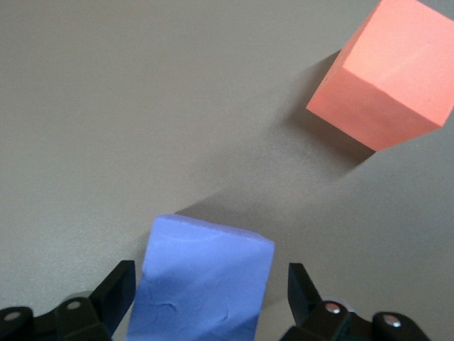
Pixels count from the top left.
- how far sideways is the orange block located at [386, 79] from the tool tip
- The sideways correction needed to align the end effector with the orange block located at [386, 79] is 3.7 in right.
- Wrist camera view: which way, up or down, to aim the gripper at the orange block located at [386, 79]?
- The gripper, to aim squarely at the orange block located at [386, 79], must move in the image up.
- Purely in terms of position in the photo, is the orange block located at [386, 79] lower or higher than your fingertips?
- In the photo, the orange block located at [386, 79] appears higher than the fingertips.
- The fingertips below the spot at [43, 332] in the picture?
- No.
